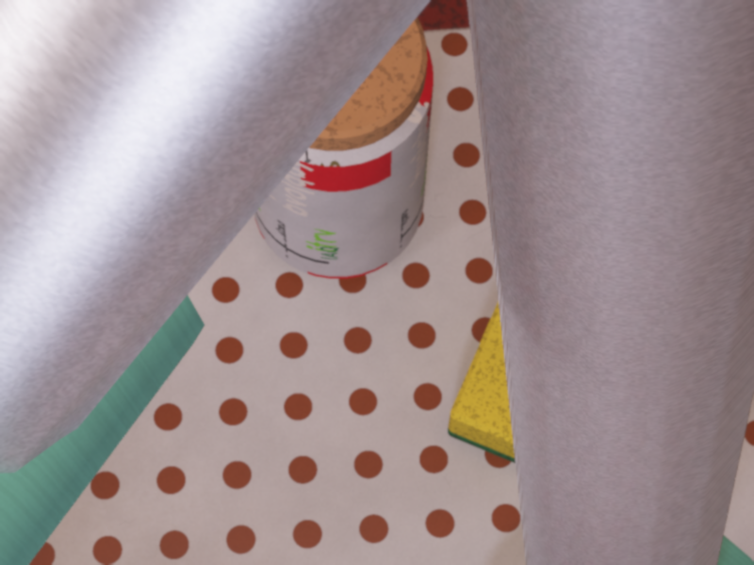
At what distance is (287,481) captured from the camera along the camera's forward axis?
796mm

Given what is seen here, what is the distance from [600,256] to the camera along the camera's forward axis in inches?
12.26

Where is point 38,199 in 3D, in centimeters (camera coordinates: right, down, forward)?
(-4.1, -1.0, 23.4)

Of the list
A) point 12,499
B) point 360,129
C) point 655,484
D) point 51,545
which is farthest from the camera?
point 51,545

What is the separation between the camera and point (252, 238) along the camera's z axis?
0.832 metres

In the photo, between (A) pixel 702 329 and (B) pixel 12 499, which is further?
(A) pixel 702 329

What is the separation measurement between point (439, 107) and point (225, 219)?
61.3 centimetres

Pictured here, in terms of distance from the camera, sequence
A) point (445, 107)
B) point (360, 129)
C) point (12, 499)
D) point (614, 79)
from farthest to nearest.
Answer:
point (445, 107)
point (360, 129)
point (12, 499)
point (614, 79)

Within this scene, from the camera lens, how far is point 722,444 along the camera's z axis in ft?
1.348

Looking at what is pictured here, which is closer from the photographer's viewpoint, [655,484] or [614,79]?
[614,79]

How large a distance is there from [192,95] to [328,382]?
1.947 feet

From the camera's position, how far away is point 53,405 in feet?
0.894

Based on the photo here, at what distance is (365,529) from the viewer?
2.589ft

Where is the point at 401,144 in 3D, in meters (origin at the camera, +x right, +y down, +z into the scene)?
(0.009, -0.050, 0.714)

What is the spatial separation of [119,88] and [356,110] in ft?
1.566

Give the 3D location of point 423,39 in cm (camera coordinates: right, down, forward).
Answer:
(1.7, -8.8, 70.6)

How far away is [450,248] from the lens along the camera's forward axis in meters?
0.831

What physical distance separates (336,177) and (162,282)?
468mm

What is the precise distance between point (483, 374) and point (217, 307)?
0.120m

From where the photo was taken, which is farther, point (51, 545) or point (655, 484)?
point (51, 545)

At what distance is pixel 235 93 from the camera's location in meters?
0.220

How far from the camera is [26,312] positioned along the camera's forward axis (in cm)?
25.0
